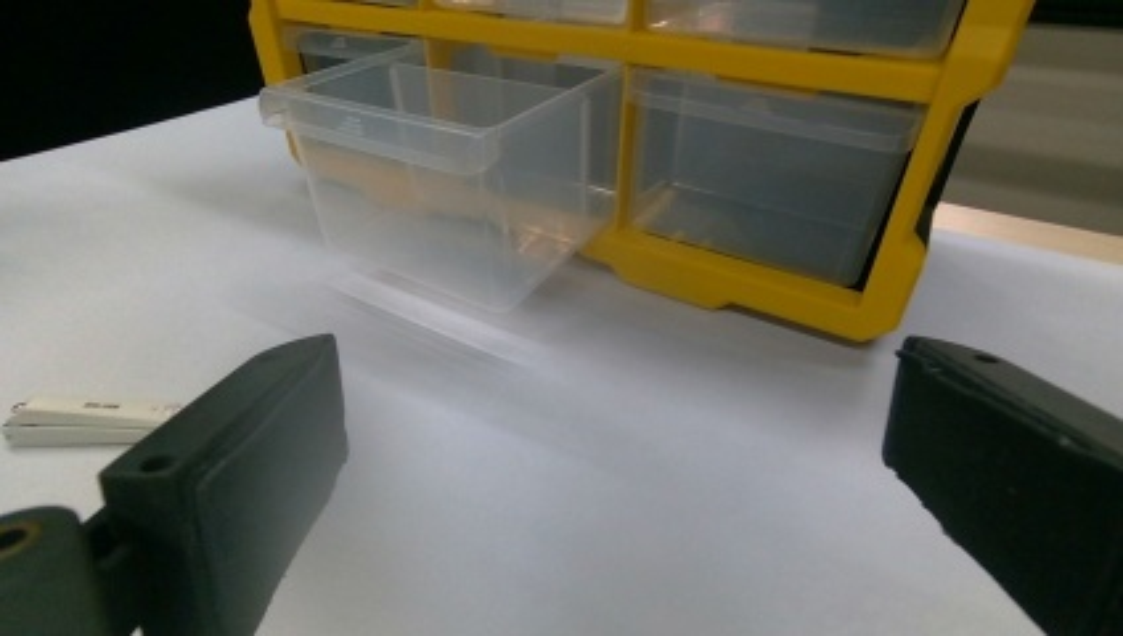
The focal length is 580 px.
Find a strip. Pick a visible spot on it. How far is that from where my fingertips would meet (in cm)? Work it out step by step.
Where the fingertips would meet: pixel (606, 351), depth ≈ 11.2 cm
Strip: pixel (86, 420), depth ≈ 20.8 cm
Forward = object depth − fingertip depth = 20.8 − 11.2 = 9.6 cm
Right of the fingertips ≈ -18.2 cm
Down from the fingertips ≈ 3.1 cm
Total distance = √(forward² + right² + down²) = √(9.6² + (-18.2)² + 3.1²) = 20.8 cm
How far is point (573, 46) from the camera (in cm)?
26.0
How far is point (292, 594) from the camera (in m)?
0.166
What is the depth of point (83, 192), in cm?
39.7
